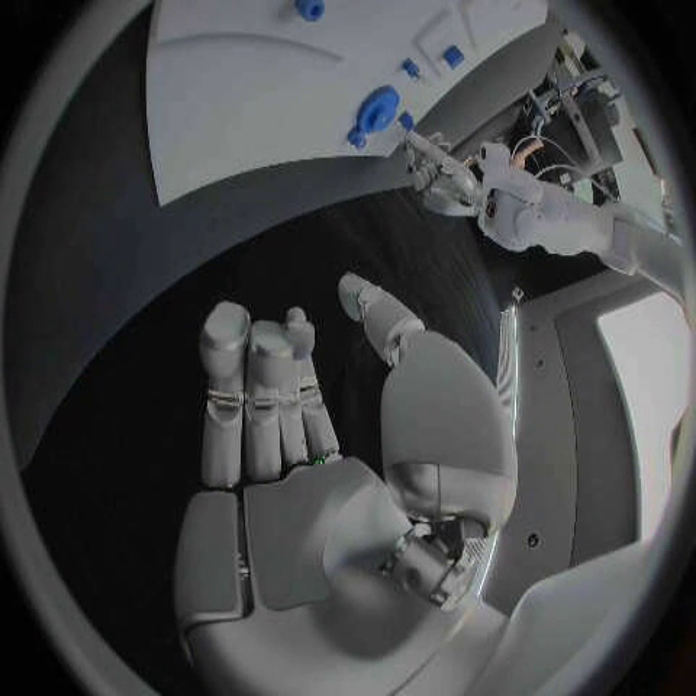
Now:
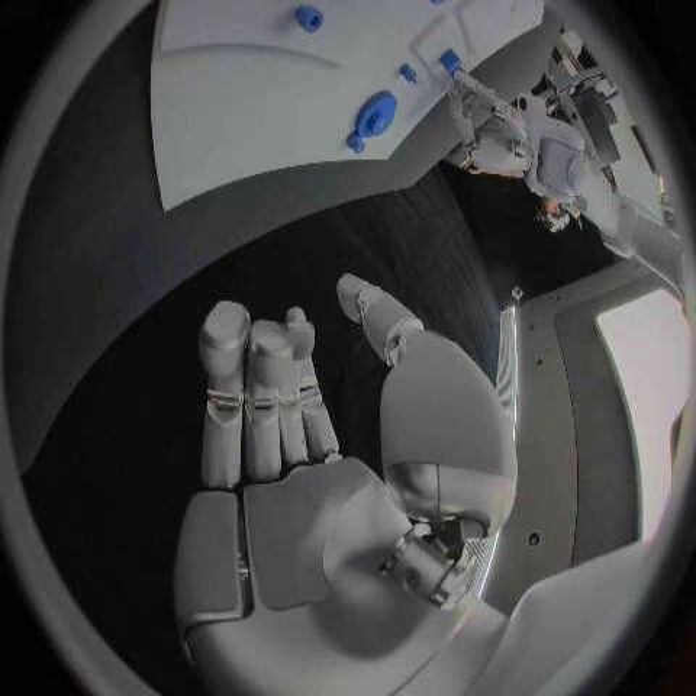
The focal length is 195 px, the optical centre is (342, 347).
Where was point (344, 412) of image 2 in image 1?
[344, 412]
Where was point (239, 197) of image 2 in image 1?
[238, 193]
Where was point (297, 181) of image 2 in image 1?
[297, 178]
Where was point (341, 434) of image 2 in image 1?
[341, 433]
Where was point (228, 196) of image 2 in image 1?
[226, 192]
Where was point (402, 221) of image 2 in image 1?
[403, 219]
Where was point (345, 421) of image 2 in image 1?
[345, 420]
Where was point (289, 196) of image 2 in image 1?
[288, 193]
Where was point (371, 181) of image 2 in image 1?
[372, 179]
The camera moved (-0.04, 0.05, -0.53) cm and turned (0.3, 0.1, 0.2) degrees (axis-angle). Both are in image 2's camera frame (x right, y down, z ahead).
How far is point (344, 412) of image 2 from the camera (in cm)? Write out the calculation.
Same point in image 1: (344, 412)
Lens distortion: too large to triangulate
Estimated depth ≈ 59.0 cm
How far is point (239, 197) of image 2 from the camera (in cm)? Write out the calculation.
Same point in image 1: (238, 193)
Lens distortion: too large to triangulate
Estimated depth ≈ 18.5 cm
